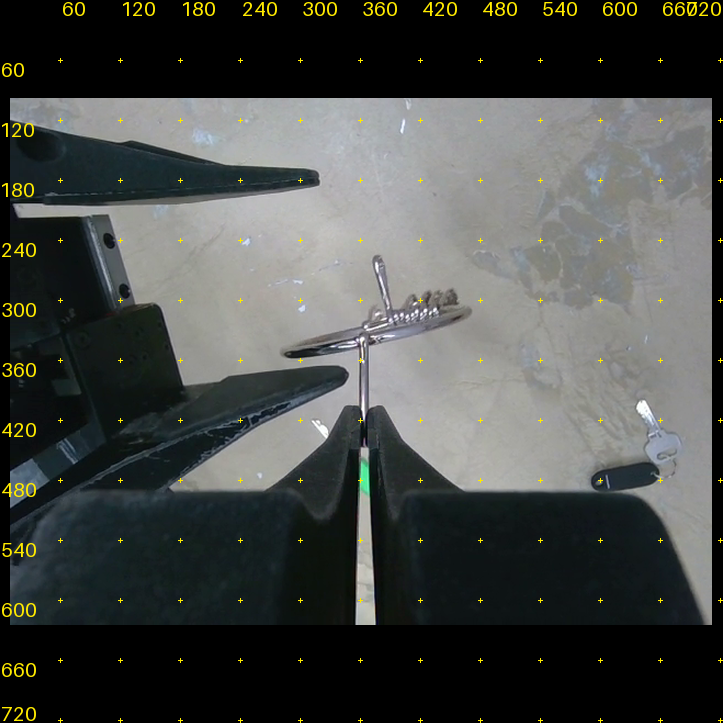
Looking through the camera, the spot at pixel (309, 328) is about 36.2 centimetres away.
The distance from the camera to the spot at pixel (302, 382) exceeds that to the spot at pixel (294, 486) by 8.8 centimetres.
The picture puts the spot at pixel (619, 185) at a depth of 29.1 centimetres.
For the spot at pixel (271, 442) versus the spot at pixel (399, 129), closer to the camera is the spot at pixel (399, 129).
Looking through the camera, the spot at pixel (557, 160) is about 29.6 centimetres away.
